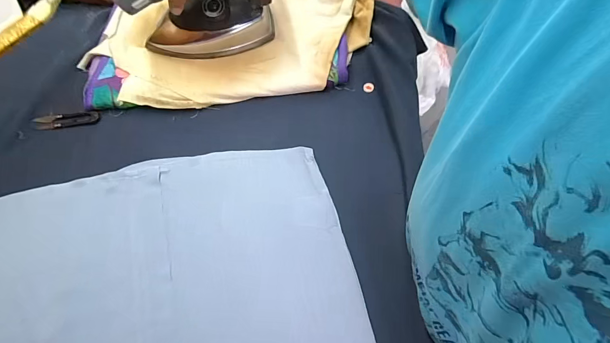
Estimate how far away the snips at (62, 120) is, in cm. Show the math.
Edges: (34, 124), (100, 116)
True size ≈ 10.0 cm
Size in pixels = √((100 − 34)² + (124 − 116)²) = 66 px
Focal length ≈ 310 px
Depth = focal length × true size / size in pixels = 310 × 10.0 / 66 = 47.0 cm
